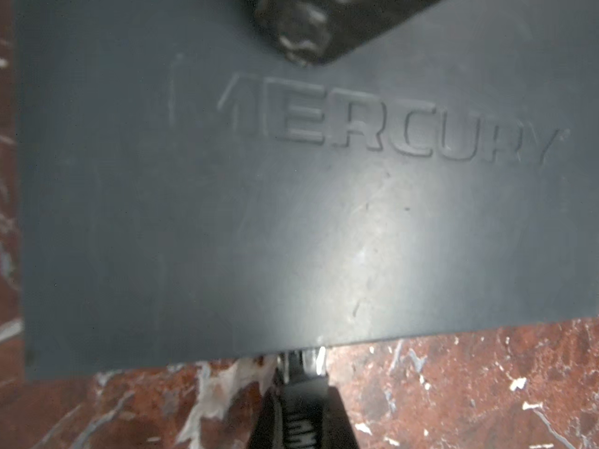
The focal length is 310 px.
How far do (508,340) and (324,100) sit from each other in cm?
12.0

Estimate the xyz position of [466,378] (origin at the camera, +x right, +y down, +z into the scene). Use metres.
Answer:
(0.066, 0.057, 0.122)

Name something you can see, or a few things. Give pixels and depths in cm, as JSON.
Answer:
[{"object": "fat black ribbed connector", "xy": [303, 411], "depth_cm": 8.2}, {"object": "grey slab", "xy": [294, 239], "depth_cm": 7.4}]

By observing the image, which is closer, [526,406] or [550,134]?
[550,134]

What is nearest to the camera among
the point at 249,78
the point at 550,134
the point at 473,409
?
the point at 249,78

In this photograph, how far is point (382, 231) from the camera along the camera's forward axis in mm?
81

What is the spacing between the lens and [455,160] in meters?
0.086

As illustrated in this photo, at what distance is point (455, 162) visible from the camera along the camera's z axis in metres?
0.086

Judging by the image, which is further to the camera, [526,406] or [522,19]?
[526,406]

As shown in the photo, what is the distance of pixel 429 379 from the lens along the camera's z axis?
0.116 meters

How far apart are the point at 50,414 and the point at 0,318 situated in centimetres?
2.6

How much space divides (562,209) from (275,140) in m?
0.097

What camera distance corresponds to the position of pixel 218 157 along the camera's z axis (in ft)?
0.224

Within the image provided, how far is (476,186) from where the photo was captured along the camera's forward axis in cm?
8.9

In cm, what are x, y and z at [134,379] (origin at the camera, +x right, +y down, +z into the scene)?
(-4.5, 3.9, 8.5)

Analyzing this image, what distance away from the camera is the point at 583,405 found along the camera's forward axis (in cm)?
14.5

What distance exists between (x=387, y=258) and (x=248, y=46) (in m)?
0.057

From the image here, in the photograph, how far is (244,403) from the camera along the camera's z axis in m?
0.095
